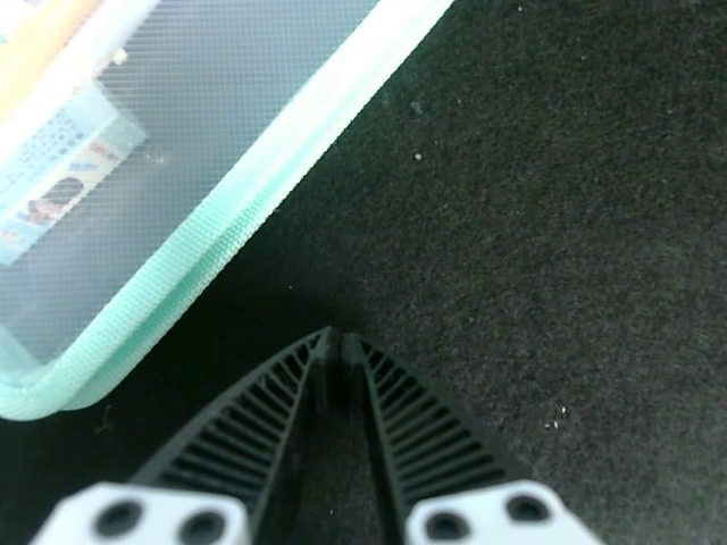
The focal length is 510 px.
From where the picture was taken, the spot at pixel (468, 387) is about 148 mm away.
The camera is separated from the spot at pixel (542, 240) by 153 mm.
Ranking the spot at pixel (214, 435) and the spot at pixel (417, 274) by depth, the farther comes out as the spot at pixel (417, 274).
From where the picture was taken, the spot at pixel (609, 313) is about 147 mm away.
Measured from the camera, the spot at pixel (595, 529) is 137 mm away.
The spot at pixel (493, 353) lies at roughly 149 mm from the camera.
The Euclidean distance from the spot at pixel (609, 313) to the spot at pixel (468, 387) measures 45 mm.
